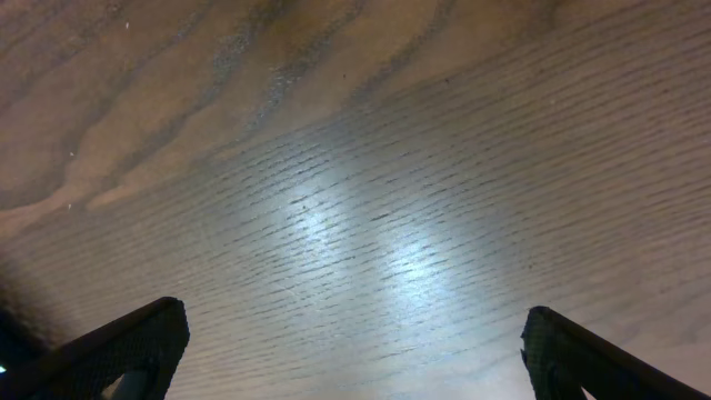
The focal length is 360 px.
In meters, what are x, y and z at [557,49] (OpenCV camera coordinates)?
(0.074, -0.054, 0.129)

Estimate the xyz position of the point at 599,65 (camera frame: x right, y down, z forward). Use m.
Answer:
(0.090, -0.048, 0.130)

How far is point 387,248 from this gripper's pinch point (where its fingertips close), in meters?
0.084

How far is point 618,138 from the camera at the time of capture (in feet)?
0.462

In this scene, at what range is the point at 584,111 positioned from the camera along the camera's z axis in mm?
138

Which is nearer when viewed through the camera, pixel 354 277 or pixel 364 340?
pixel 354 277

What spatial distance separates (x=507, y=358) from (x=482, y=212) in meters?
0.098

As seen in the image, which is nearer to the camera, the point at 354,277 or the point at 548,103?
the point at 548,103

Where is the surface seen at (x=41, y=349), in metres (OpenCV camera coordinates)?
(-0.204, 0.099, 0.235)

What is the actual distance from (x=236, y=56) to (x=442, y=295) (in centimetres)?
14.7

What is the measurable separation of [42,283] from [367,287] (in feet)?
0.630

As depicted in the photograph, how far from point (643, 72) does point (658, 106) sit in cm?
1.5

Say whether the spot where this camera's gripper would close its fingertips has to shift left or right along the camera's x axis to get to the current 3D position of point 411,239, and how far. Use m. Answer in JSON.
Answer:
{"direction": "right", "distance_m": 0.028}

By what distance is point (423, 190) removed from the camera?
159 mm

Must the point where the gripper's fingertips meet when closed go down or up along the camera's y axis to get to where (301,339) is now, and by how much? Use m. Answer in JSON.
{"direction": "down", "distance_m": 0.048}

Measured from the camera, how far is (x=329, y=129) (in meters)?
0.151

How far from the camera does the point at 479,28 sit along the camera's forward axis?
128mm

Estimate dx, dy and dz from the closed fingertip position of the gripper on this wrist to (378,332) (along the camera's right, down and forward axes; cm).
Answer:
(1.5, 4.1, 10.9)

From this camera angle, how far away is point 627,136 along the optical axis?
0.140 m

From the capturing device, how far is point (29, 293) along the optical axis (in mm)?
216

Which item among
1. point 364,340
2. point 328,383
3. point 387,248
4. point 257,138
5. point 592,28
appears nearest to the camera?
point 592,28

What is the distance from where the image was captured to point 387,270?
18.2cm

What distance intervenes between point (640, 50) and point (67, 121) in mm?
233

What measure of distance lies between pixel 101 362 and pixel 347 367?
175 millimetres

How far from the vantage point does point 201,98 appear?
0.490 ft

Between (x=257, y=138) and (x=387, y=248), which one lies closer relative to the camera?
(x=257, y=138)

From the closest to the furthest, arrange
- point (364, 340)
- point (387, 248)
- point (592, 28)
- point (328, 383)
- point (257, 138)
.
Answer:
point (592, 28)
point (257, 138)
point (387, 248)
point (364, 340)
point (328, 383)
